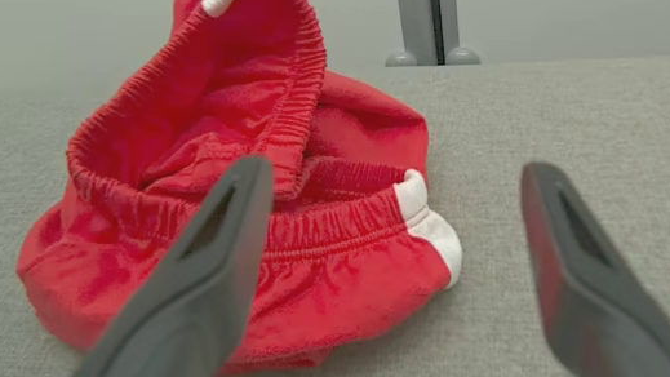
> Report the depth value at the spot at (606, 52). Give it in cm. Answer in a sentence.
It's about 64.1 cm away.
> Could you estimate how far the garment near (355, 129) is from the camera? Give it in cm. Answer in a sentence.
The depth is 27.7 cm.
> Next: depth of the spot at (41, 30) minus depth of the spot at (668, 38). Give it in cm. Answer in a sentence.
The spot at (41, 30) is farther by 19.5 cm.
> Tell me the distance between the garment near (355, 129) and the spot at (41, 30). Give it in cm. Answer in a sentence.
They're about 67.3 cm apart.
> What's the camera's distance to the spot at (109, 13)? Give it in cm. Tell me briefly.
77.0 cm from the camera.
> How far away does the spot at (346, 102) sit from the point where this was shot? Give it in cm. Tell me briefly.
Depth: 27.5 cm.
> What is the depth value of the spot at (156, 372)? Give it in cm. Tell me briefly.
7.2 cm, roughly.
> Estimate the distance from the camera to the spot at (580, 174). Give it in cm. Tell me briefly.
27.8 cm.
